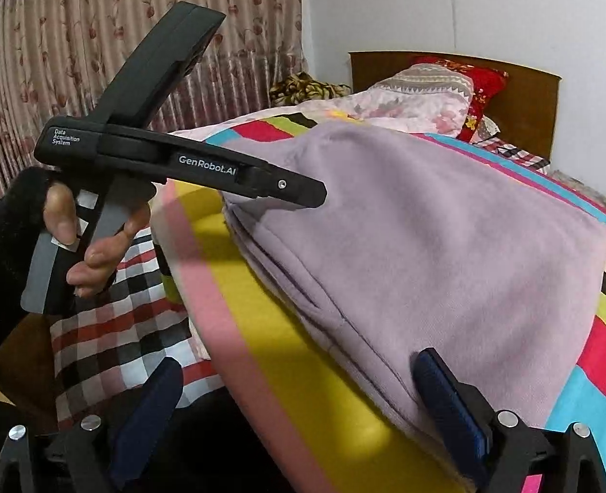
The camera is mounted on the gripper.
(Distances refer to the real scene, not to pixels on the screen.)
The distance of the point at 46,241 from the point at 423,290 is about 8.2 inches.
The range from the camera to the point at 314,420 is 4.4 inches.
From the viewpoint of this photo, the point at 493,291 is 5.1 inches away.
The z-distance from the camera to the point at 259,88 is 84.0 inches.
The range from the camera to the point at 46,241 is 4.9 inches.
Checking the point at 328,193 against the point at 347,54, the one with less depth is the point at 328,193.
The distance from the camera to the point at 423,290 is 5.4 inches.
